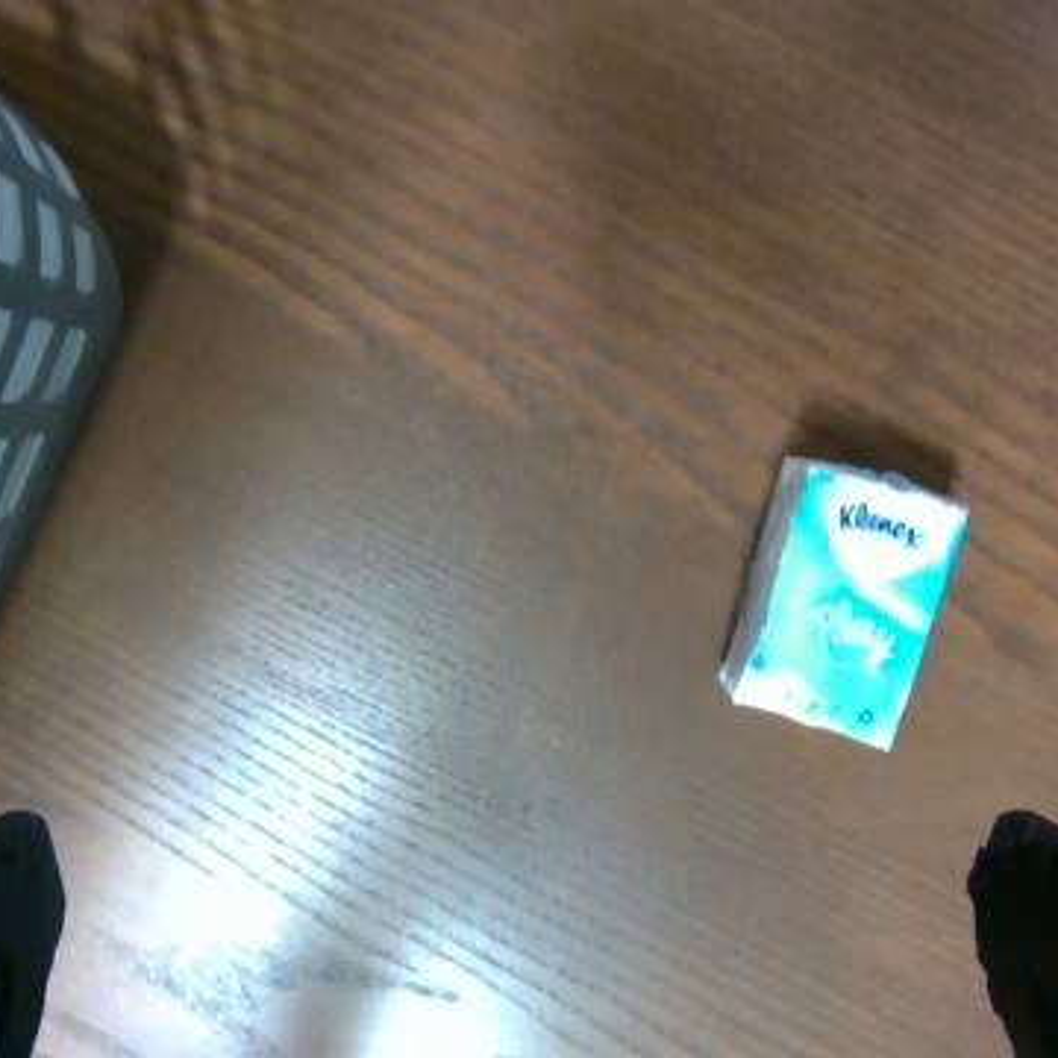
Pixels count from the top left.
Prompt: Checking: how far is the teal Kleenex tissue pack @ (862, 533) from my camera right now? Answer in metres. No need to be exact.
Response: 0.27 metres

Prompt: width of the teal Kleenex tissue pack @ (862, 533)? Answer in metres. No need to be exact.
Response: 0.05 metres

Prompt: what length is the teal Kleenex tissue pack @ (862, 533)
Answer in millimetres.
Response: 74 millimetres

